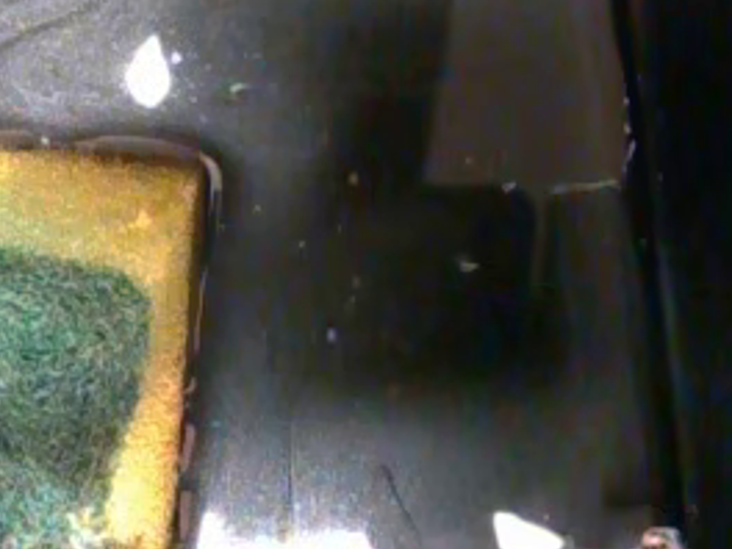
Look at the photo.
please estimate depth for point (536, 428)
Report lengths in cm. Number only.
11.1
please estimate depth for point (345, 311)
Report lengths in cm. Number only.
10.6
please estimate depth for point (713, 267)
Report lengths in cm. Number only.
10.3
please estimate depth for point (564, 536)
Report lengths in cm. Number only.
11.6
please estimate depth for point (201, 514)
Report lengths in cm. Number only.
11.3
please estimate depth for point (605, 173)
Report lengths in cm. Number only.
10.3
